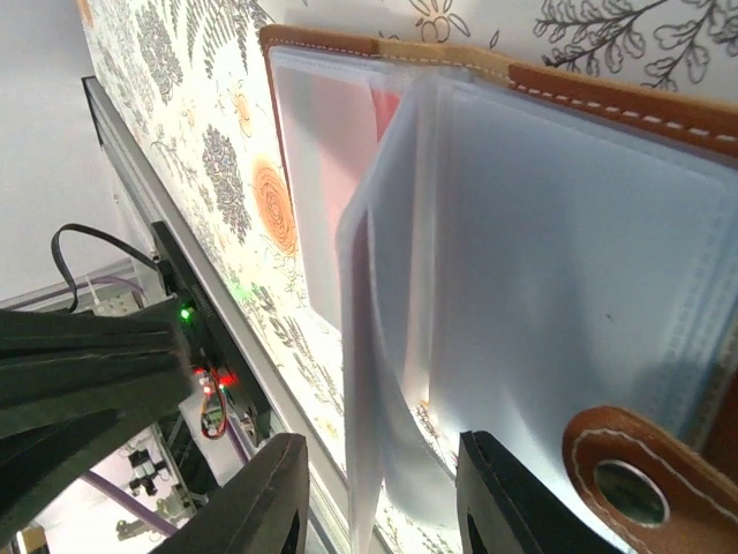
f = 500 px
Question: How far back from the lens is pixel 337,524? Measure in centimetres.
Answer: 29.5cm.

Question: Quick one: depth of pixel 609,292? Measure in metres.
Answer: 0.078m.

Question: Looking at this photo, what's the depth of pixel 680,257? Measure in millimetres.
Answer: 66mm.

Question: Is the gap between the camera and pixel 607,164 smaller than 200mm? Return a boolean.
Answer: True

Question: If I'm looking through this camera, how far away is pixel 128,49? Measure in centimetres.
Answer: 32.9cm.

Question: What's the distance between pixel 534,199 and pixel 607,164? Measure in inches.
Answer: 0.6in.

